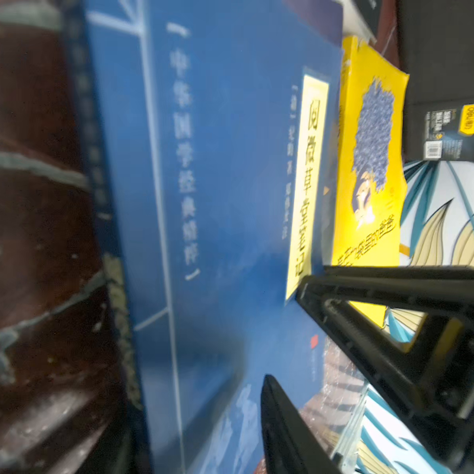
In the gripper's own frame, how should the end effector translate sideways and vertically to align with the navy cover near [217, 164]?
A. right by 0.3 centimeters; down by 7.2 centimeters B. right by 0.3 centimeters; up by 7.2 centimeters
B
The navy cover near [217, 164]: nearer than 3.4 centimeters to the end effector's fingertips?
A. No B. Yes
A
